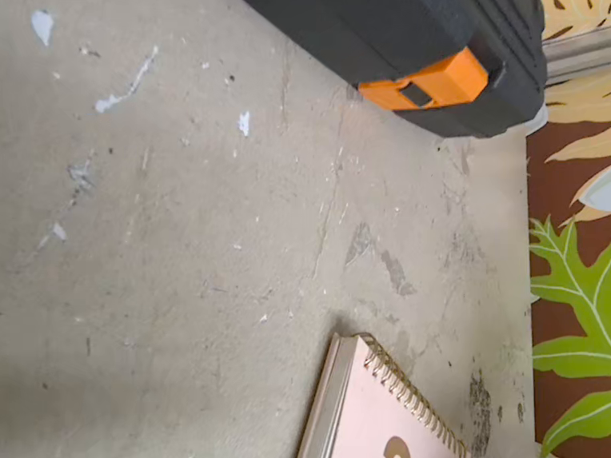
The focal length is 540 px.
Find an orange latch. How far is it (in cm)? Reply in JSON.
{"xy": [455, 79], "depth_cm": 23.4}
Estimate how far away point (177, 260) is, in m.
0.16
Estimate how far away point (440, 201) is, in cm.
34.5
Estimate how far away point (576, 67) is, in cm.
60.3
